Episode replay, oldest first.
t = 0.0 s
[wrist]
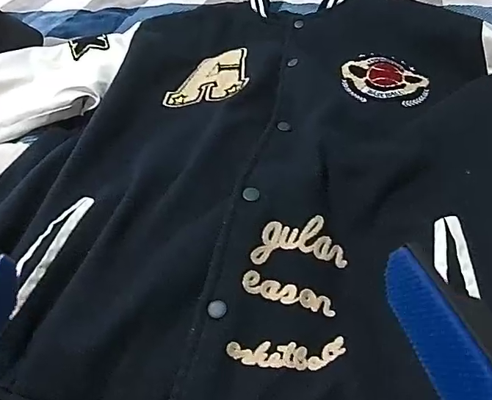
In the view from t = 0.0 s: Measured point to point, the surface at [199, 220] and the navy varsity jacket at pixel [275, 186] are 7.2 cm apart.
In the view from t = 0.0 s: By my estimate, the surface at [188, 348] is 32.3 cm from the camera.
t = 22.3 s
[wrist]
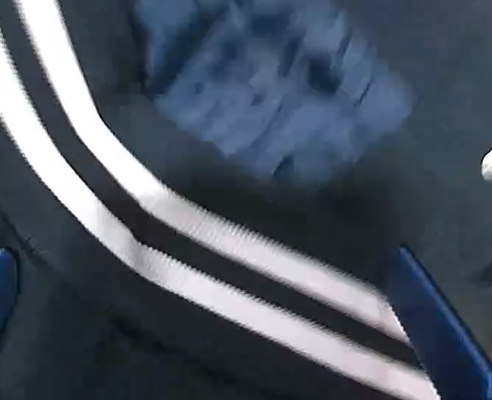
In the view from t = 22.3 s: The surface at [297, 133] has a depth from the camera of 11.6 cm.
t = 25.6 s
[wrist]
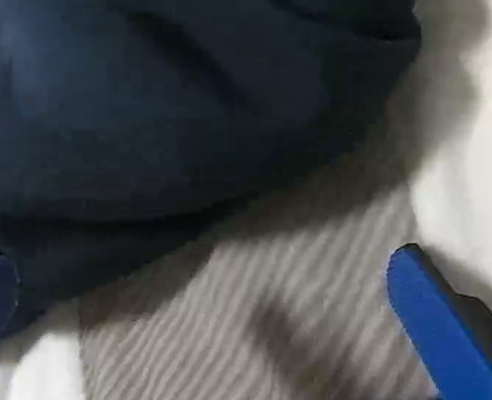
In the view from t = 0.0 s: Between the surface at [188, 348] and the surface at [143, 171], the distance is 19.4 cm.
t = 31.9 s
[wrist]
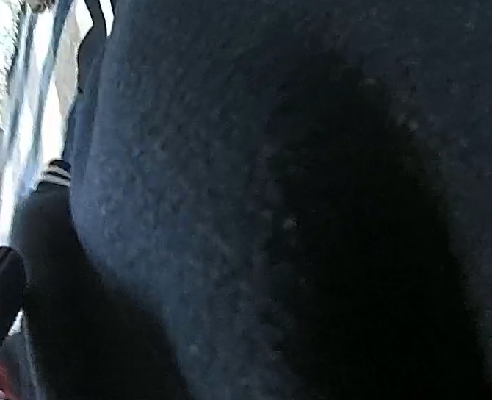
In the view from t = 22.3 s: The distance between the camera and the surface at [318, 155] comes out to 11.7 cm.
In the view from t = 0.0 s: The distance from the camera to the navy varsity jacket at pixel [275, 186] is 39.6 cm.
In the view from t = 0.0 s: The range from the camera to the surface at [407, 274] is 10.8 cm.
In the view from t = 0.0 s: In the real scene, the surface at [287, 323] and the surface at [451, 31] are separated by 41.4 cm, point to point.
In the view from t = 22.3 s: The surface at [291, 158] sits 11.7 cm from the camera.
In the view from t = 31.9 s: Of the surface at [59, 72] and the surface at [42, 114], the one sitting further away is the surface at [42, 114].
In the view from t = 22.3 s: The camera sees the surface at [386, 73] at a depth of 11.4 cm.
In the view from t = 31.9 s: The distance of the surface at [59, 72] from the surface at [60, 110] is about 7.3 cm.
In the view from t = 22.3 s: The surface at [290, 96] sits 11.4 cm from the camera.
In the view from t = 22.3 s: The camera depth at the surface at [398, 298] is 10.4 cm.
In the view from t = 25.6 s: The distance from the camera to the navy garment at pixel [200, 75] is 11.2 cm.
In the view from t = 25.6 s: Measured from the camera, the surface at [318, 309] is 12.7 cm away.
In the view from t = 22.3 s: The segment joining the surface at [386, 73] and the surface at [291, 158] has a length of 3.5 cm.
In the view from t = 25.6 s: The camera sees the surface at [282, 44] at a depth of 10.4 cm.
